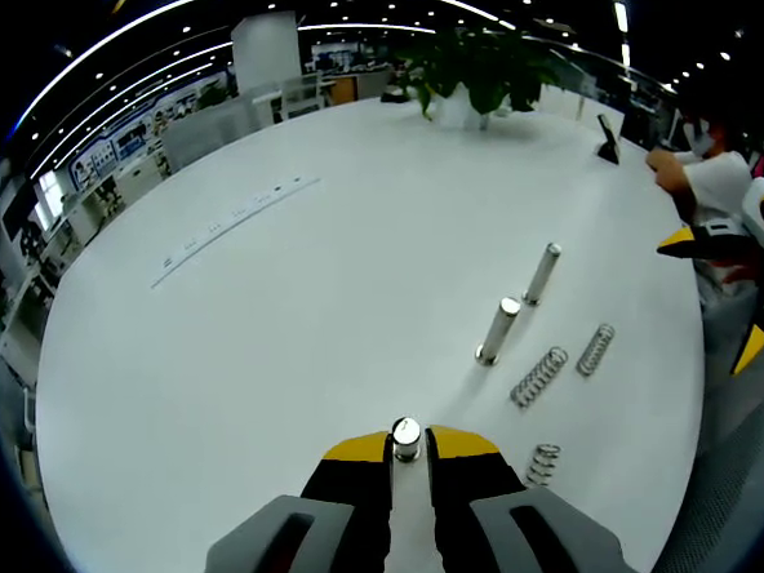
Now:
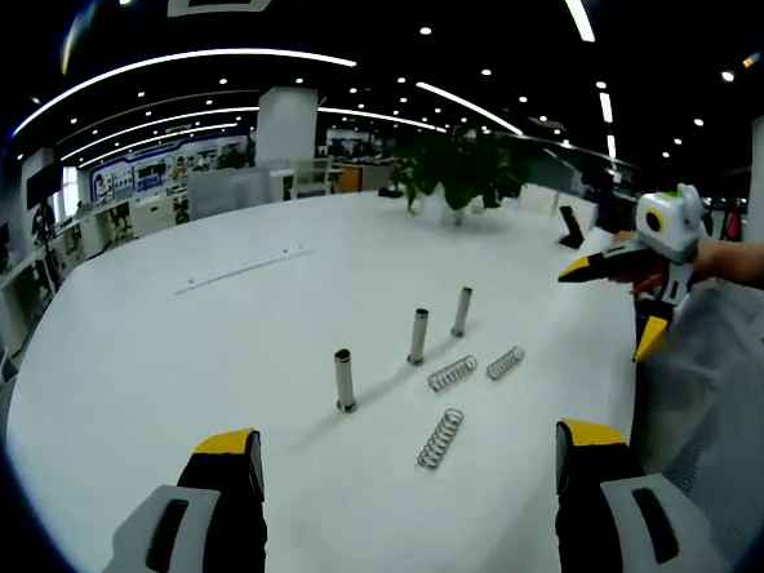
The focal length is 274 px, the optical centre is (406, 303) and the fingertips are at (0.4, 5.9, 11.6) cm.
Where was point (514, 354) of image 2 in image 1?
[602, 335]
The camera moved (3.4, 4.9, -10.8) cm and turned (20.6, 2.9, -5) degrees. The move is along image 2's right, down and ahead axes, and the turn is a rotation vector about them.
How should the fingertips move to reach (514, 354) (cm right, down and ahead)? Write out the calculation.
Same point in image 1: (602, 335)
Lens distortion: large, but it mostly cancels out here
Without the rotation = (602, 335) rotated by (-20.6, -2.9, 5) degrees = (596, 460)
Shift in y = 460 − 354 = 106 px
Pixels from centre = 460 − 303 = 157 px
Depth = (focal length × move down − pixels from centre × move ahead) ÷ shift = (274 × 4.9 − 157 × (-10.8)) ÷ 106 = (1342.6 − (-1695.6)) ÷ 106 = 3038.2 ÷ 106 = 28.7 cm
Right of the camera ≈ 12.1 cm
Down from the camera ≈ 5.7 cm
Offset = (right, down, depth) − fingertips = (12.1, 5.7, 28.7) − (0.4, 5.9, 11.6) = (11.7, -0.2, 17.1) cm
Would closing now pinch that exact spot? no
